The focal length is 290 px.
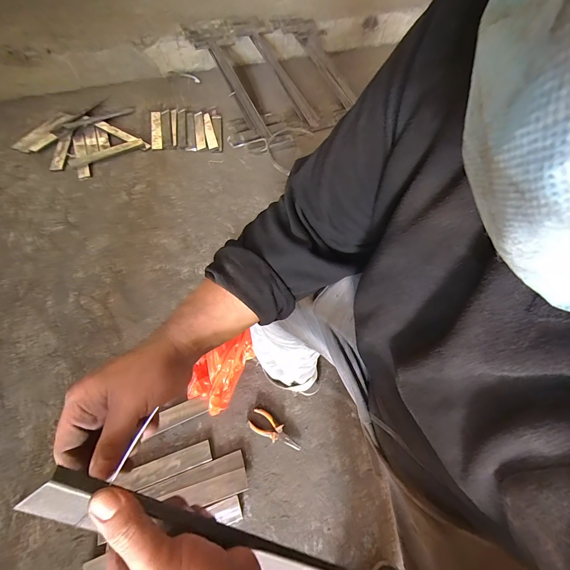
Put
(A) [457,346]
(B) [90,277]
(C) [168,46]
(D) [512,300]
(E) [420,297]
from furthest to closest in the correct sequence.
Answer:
(C) [168,46]
(B) [90,277]
(E) [420,297]
(A) [457,346]
(D) [512,300]

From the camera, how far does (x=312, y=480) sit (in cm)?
73.2

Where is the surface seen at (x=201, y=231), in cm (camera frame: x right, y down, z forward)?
(-32.8, -21.1, 114.4)

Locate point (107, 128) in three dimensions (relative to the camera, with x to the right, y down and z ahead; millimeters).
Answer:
(-923, -812, 1510)

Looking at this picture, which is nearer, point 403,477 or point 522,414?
point 522,414

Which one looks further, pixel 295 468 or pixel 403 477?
pixel 295 468

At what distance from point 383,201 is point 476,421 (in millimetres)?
195

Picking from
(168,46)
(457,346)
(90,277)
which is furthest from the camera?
(168,46)

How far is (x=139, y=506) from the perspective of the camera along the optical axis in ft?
0.673

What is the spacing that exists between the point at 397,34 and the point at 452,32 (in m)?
2.681

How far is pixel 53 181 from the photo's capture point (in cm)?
127.4

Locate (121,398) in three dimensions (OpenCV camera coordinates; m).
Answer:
(-0.143, 0.099, 0.254)

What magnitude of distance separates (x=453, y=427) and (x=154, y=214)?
1.238 meters

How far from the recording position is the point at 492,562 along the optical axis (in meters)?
0.294

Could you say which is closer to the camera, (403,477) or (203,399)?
(403,477)

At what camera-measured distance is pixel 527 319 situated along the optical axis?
0.565ft

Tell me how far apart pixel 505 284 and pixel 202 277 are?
95.9cm

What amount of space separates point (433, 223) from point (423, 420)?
0.563 ft

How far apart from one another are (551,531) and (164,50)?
261.1cm

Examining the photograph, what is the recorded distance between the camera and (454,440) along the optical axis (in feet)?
0.785

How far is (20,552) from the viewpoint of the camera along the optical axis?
62.7 cm

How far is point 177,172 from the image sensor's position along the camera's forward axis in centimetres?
135.5

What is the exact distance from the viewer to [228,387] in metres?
0.768
